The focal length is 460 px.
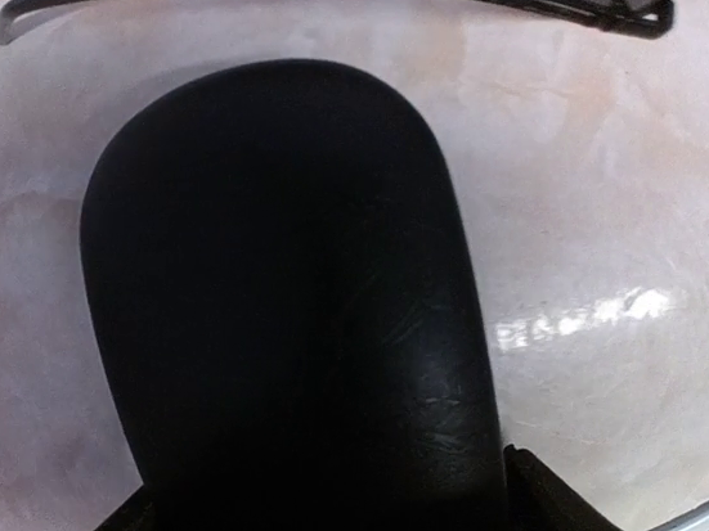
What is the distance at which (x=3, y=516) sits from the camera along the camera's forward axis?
99 millimetres

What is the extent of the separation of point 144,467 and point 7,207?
0.07m

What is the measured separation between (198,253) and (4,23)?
0.09 m

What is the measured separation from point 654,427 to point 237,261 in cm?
11.3

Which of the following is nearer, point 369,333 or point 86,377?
point 369,333

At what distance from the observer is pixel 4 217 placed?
8.8 centimetres

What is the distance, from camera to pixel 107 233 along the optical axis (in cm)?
7.1

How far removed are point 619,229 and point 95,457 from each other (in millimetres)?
139

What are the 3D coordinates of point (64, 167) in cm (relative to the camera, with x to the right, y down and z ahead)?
(-6.5, -2.2, 8.7)

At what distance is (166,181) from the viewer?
0.229ft

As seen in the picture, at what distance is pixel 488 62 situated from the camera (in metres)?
0.09

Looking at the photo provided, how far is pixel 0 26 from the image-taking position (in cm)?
8.1

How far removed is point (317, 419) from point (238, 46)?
74 millimetres

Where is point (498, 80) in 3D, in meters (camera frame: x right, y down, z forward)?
(0.030, -0.039, 0.087)

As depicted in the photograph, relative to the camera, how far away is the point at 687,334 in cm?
9.6

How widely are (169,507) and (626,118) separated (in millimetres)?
126

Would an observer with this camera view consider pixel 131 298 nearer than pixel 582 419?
Yes

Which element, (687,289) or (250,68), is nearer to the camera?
(250,68)

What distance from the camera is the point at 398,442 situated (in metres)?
0.07

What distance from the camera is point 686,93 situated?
8.8 cm

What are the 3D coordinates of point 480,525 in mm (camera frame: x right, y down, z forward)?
(24, 49, 74)
